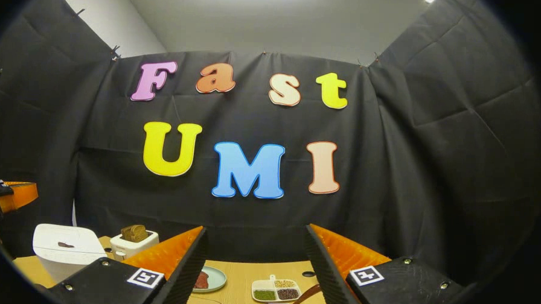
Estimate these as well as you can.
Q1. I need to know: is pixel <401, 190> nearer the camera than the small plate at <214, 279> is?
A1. No.

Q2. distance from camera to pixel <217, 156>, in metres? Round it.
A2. 0.96 m.

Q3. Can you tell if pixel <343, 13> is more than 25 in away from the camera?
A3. Yes.

